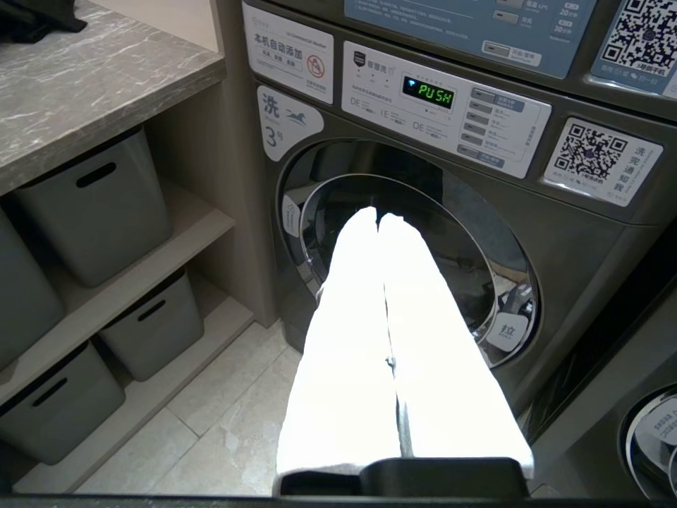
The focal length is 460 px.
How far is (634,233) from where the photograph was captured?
0.55 m

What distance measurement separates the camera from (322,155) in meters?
0.79

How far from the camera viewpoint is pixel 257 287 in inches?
51.88

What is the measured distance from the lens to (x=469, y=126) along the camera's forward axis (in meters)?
0.57

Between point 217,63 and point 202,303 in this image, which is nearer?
point 217,63

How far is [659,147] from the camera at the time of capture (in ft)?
1.55

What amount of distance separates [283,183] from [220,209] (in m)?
0.31

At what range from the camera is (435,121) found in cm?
59.8

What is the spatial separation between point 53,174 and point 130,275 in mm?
310

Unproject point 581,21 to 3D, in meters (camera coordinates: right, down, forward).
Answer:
(0.229, -0.219, 0.434)

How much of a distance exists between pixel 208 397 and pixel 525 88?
1151 millimetres

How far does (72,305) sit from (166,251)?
8.80 inches

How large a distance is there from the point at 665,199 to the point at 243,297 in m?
1.15

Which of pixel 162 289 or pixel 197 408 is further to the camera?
pixel 197 408

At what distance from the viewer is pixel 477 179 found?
62.1cm

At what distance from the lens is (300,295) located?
3.765 feet

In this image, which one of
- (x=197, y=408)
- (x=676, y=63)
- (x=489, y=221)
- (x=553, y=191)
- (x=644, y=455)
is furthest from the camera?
(x=197, y=408)

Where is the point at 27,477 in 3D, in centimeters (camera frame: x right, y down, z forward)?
(-76.0, 54.6, 110.1)

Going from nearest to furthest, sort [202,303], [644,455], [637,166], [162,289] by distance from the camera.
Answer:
[637,166], [644,455], [162,289], [202,303]

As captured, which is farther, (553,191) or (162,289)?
(162,289)

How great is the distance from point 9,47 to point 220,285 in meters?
0.85

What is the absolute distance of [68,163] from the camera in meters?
0.77

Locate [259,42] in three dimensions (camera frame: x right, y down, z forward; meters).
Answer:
(-0.123, -0.326, 0.712)
